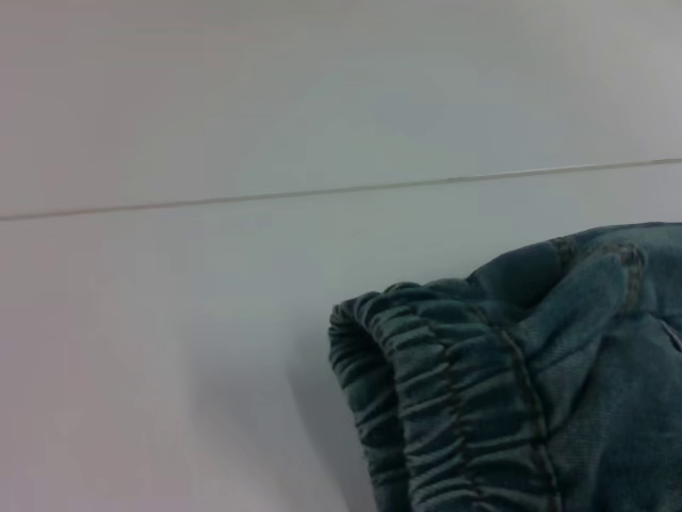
distance from camera to the spot at pixel (436, 107) - 43.1 cm
farther from camera (the spot at pixel (203, 374) vs the spot at pixel (420, 96)) - the spot at pixel (420, 96)
farther of the spot at pixel (440, 193) and the spot at pixel (615, 51) - the spot at pixel (615, 51)
real distance the spot at pixel (229, 198) to the spot at pixel (203, 374) - 10.6 cm
the spot at pixel (229, 198) distance to camera - 33.0 cm
the spot at pixel (601, 84) depth value - 50.0 cm
